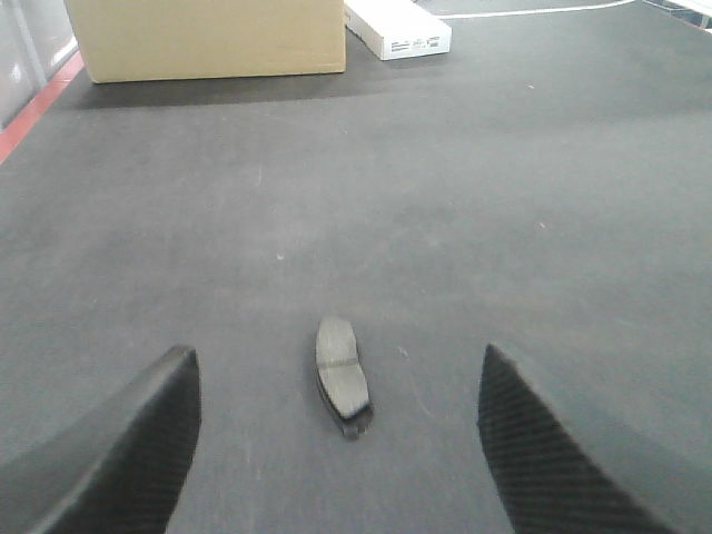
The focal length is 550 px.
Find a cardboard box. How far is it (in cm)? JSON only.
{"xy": [131, 39], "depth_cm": 93.1}
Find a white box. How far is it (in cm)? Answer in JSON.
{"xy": [396, 28], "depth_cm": 104.3}
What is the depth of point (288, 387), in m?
0.413
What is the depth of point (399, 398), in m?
0.402
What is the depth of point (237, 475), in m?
0.358
